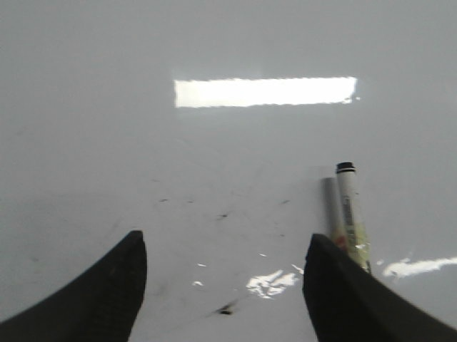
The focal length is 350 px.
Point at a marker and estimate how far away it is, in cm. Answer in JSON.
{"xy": [354, 226], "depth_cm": 28.5}
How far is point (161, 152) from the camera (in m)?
0.284
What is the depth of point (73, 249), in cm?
25.3
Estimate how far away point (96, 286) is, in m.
0.078
